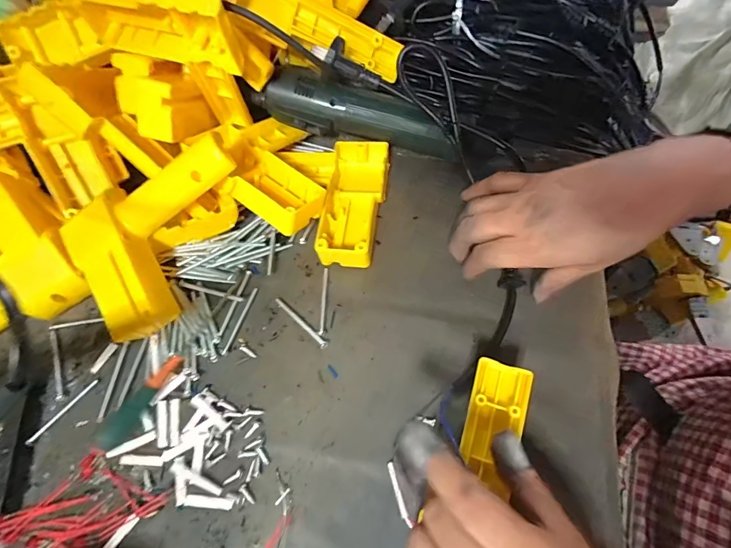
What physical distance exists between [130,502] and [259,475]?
86mm

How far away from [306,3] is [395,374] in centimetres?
30.6

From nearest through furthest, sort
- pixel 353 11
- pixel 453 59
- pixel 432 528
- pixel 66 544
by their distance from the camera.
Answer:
pixel 432 528, pixel 66 544, pixel 353 11, pixel 453 59

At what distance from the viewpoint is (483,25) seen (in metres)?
0.384

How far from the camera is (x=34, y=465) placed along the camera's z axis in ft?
0.890

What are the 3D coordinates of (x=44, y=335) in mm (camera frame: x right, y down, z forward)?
(-259, 50, 313)

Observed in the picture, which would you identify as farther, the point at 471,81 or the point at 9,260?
the point at 471,81

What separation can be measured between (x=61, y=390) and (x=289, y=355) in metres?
0.171

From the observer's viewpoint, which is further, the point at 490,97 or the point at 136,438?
the point at 490,97

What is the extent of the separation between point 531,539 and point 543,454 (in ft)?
0.365

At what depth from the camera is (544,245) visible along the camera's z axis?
0.241 m

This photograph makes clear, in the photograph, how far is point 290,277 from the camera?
1.064 feet

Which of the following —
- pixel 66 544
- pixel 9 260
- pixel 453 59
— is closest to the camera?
pixel 66 544

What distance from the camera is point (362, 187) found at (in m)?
0.350

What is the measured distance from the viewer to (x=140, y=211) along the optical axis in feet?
0.946

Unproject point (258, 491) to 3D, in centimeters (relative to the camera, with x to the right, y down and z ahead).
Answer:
(-7.1, 14.5, 25.8)

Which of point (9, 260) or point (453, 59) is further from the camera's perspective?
point (453, 59)

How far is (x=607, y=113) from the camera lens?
0.400 metres

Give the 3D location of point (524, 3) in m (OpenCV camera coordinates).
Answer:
(0.157, -0.267, 0.383)

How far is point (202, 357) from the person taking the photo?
29.6 centimetres

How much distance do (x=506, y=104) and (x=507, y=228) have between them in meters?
0.187

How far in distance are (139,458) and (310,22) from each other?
0.363 m

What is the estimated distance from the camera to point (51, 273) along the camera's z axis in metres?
0.292
